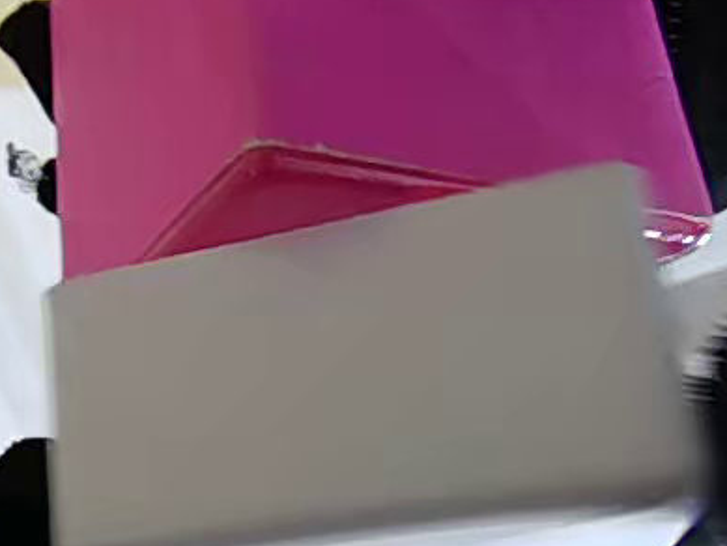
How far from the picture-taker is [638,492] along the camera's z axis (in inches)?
3.16

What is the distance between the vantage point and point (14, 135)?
2.625 feet

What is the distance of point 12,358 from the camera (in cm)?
68.6

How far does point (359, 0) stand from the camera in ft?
0.392

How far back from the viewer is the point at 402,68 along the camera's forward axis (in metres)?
0.119

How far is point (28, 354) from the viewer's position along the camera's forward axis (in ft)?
2.305

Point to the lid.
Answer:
[367, 393]
